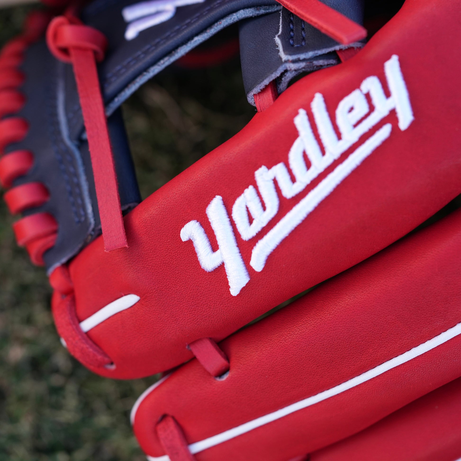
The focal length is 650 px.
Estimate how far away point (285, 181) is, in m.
0.162
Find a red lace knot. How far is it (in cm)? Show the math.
Position in the image: (94, 115)
Endpoints: (70, 18), (120, 246)
Apparent size = √((120 - 70)² + (246 - 18)²) = 233 px
Real size ≈ 6.6 cm
Distance from the camera = focal length × real size / apparent size = 650 × 6.6 / 233 = 18.4 cm
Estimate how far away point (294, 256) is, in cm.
16.7
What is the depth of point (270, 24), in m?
0.170
